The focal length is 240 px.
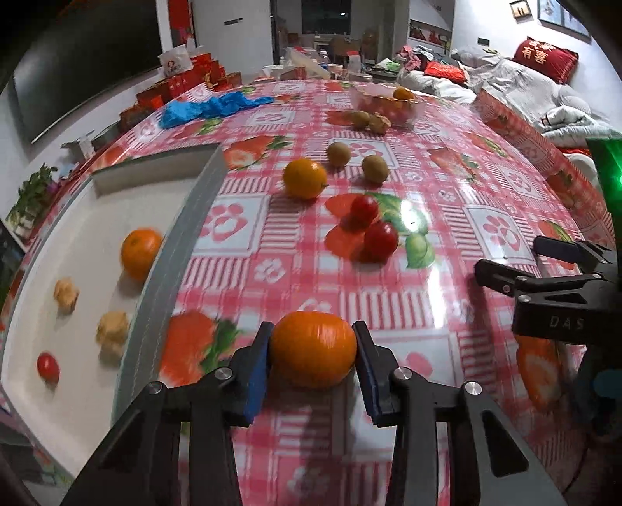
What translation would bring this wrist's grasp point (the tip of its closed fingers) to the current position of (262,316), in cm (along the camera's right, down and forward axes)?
(-2.9, -0.6, 0.5)

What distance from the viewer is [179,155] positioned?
20.4cm

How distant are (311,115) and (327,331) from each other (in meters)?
0.352

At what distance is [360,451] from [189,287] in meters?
0.142

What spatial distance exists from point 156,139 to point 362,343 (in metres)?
0.455

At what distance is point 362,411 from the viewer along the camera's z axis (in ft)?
0.339

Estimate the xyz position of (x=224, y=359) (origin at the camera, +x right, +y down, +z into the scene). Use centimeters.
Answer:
(-4.9, 5.2, 11.9)

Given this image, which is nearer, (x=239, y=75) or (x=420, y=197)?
(x=420, y=197)

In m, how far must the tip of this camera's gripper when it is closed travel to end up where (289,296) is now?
0.025

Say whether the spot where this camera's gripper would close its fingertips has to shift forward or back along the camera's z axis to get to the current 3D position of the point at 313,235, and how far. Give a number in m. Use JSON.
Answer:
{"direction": "forward", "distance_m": 0.041}

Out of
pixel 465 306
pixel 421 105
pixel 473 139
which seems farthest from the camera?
pixel 473 139

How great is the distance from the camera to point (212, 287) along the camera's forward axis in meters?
0.147

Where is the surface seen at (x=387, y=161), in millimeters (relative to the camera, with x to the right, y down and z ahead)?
(81, -116, 239)

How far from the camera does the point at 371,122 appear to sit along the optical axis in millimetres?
275

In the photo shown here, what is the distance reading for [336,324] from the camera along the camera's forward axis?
0.100m

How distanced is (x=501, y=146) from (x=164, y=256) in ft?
1.802

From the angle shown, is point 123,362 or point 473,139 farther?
point 473,139

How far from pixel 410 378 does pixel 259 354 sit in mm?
56

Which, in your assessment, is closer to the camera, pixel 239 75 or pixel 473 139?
pixel 473 139

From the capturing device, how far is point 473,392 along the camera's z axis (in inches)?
2.27

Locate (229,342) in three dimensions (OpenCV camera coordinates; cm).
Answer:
(-4.7, 4.3, 12.6)

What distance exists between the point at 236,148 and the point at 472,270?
28.4cm

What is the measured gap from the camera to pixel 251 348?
91mm

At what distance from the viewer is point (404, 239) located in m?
0.170

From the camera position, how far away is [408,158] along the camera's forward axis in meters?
0.245

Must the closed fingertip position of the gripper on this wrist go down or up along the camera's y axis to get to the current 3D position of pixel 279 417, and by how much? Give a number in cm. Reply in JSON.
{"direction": "down", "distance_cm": 4.0}

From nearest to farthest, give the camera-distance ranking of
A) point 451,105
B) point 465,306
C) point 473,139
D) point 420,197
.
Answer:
point 465,306 < point 420,197 < point 473,139 < point 451,105
